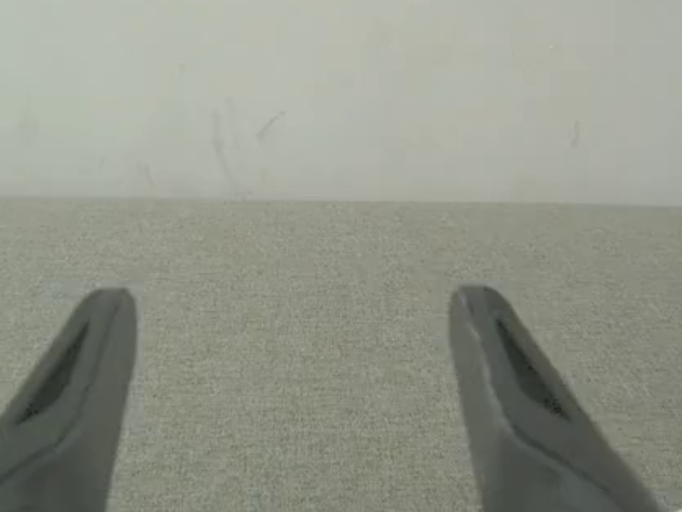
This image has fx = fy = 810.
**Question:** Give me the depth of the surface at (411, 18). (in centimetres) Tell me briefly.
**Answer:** The camera is separated from the surface at (411, 18) by 55.8 cm.

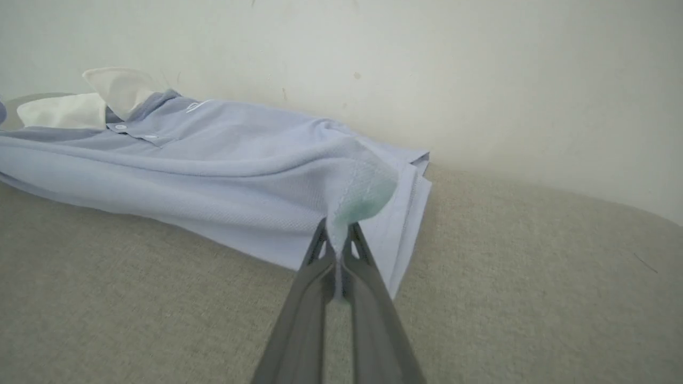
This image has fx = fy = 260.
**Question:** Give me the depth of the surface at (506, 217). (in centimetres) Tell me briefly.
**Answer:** The camera is separated from the surface at (506, 217) by 25.7 cm.

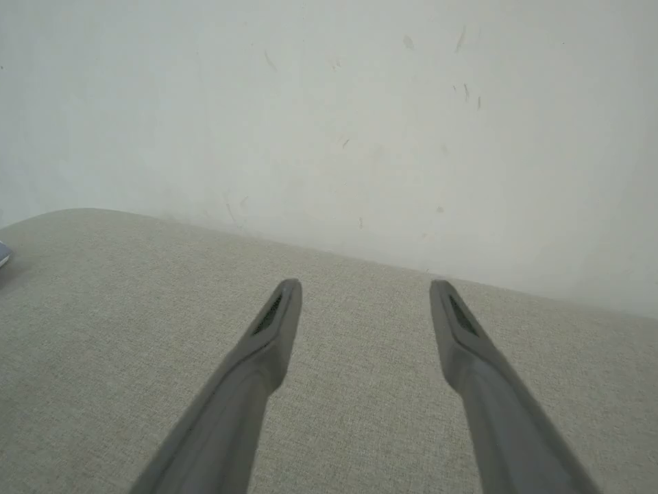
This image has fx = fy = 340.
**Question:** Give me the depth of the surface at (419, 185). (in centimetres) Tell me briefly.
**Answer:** The camera is separated from the surface at (419, 185) by 49.5 cm.

